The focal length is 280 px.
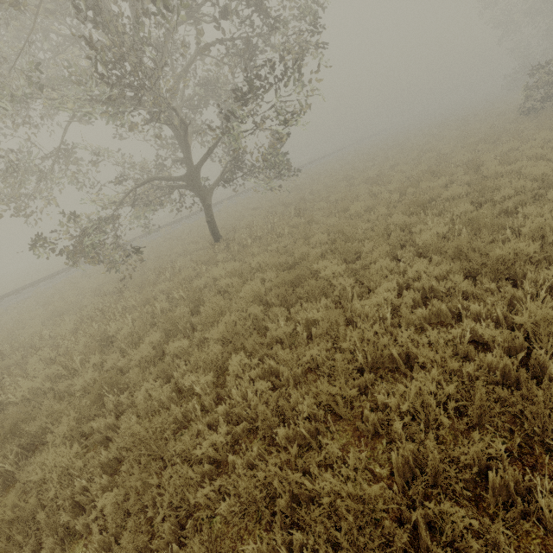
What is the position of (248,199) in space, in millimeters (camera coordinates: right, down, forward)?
(-2587, -7123, 25469)

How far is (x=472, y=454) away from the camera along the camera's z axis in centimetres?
255

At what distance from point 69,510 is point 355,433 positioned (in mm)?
3709

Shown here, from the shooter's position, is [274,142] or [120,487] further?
[274,142]

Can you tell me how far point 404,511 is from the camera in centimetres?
239

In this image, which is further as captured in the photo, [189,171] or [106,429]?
[189,171]

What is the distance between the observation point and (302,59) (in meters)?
9.27

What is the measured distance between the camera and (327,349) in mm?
4562

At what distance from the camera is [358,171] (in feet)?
56.5

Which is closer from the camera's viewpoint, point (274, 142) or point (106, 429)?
point (106, 429)

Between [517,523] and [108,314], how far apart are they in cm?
920

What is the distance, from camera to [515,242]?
196 inches

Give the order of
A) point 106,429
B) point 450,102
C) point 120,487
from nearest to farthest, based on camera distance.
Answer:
point 120,487 → point 106,429 → point 450,102

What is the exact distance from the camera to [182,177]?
40.2ft

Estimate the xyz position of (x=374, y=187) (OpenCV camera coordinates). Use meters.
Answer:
(4.24, -3.83, 11.95)

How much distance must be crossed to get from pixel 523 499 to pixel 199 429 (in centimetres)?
352

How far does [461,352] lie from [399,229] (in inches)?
189

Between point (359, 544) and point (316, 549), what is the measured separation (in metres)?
0.37

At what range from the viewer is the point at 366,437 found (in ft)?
10.7

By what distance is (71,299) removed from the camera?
1262 centimetres

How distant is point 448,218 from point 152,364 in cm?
837

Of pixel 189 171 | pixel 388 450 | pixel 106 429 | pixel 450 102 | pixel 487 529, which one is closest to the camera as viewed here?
pixel 487 529
